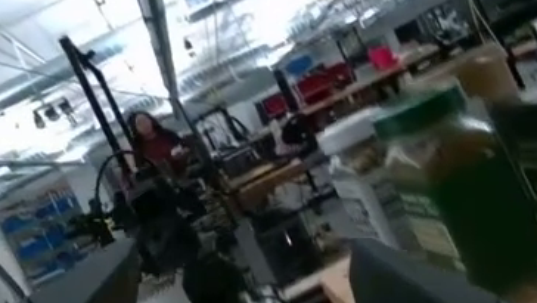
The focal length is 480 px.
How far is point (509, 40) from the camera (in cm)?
334.1
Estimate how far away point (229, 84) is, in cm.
509.7
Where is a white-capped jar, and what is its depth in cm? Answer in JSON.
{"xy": [348, 142], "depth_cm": 29.1}
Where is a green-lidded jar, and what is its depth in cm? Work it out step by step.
Position in the image: (466, 204)
Edges: (412, 96), (508, 289)
Size in pixels = sqrt((508 - 412)**2 + (289 - 96)**2) = 216 px
Real size ~ 10.1 cm
Distance = focal length * real size / size in pixels = 480 * 10.1 / 216 = 22.4 cm
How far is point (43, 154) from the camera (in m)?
4.955
